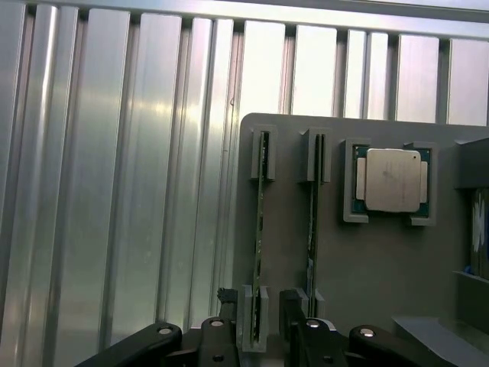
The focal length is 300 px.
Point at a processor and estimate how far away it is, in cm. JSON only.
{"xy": [391, 180], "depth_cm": 20.3}
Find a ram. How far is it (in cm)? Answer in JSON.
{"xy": [260, 222], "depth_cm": 20.3}
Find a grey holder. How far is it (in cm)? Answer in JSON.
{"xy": [367, 260], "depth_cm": 21.4}
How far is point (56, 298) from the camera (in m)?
0.22
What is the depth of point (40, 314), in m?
0.21
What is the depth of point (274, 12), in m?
0.23
